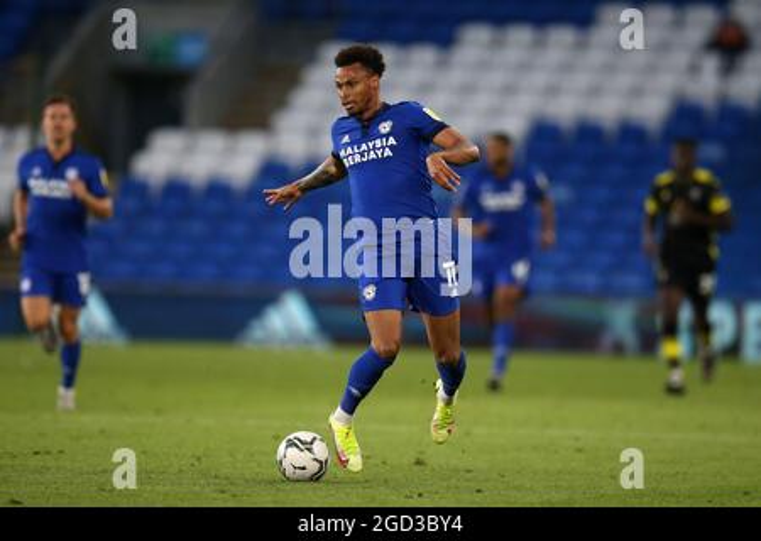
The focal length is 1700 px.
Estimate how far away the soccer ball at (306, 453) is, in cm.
937.5
